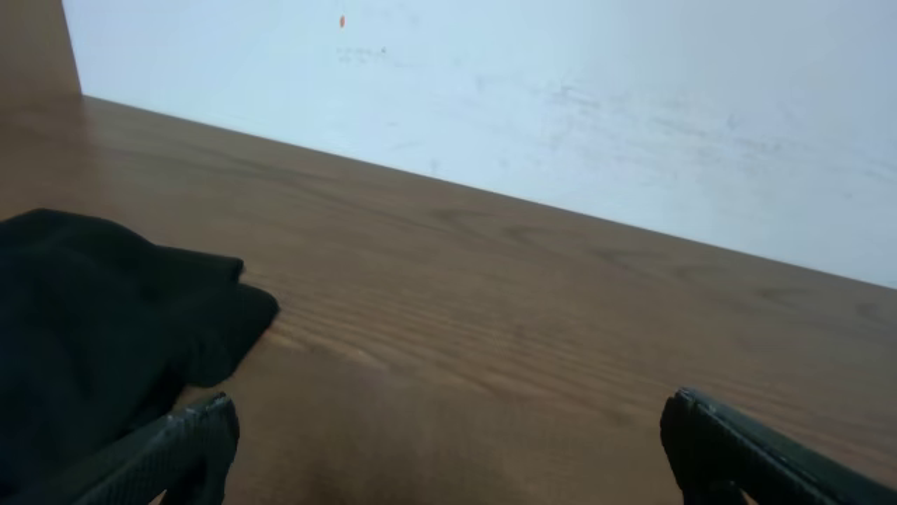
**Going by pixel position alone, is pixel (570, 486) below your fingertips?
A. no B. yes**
B

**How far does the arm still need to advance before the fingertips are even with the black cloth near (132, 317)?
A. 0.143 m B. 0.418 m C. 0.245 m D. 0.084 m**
A

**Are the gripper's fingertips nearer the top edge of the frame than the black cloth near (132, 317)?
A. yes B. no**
B

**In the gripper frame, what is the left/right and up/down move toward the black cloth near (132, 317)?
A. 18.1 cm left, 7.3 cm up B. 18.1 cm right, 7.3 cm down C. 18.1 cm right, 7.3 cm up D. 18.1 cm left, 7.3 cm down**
D

